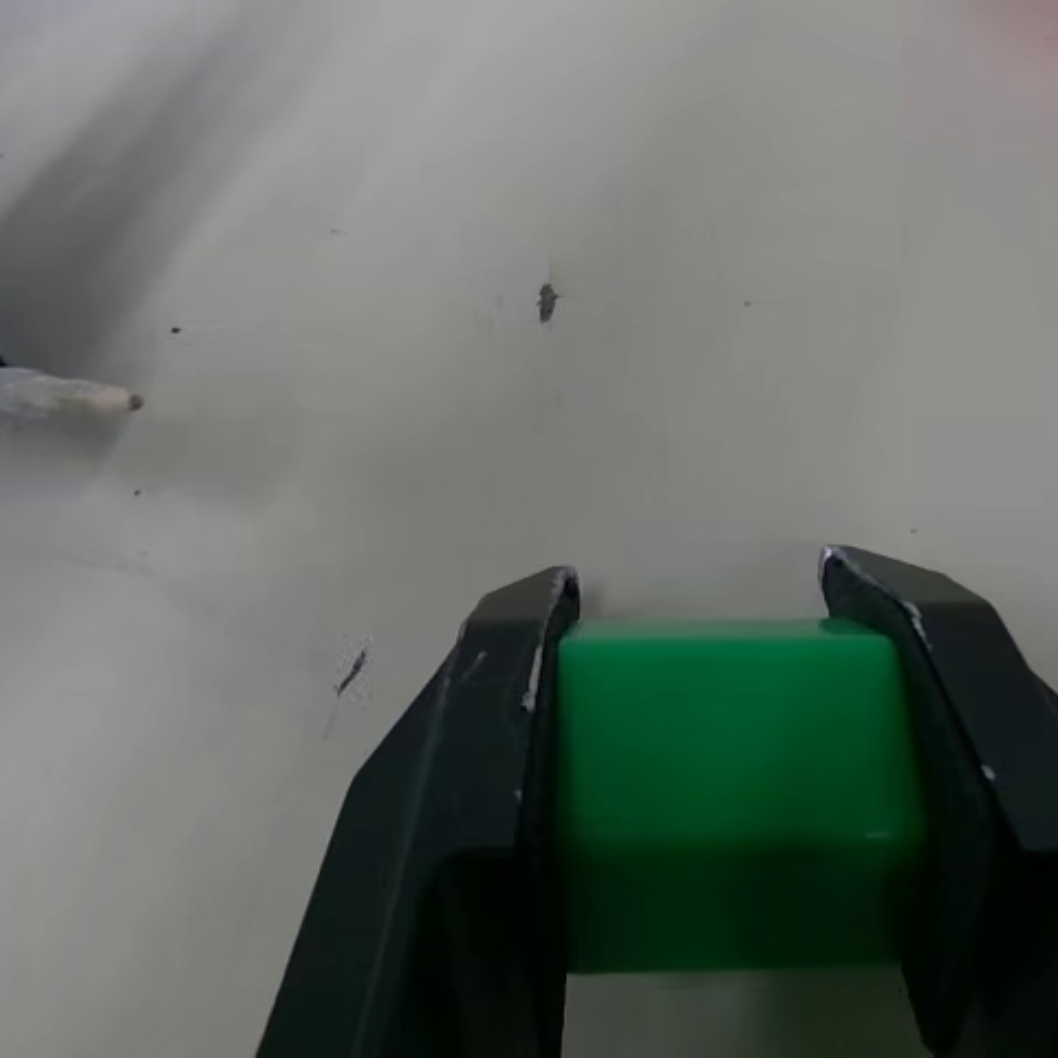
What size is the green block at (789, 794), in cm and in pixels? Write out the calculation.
Real span: about 2.8 cm
Edge pixels: (558, 798), (920, 792)
Span in the image = sqrt((920 - 558)^2 + (798 - 792)^2) = 362 px
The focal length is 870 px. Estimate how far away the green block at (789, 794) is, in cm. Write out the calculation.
Depth = focal length * real span / span in the image = 870 * 2.8 / 362 = 6.7 cm
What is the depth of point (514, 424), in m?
0.126
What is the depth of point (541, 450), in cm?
12.3
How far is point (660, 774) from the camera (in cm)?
6.7
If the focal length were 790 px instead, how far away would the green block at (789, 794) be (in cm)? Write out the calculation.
Depth = focal length * real span / span in the image = 790 * 2.8 / 362 = 6.1 cm
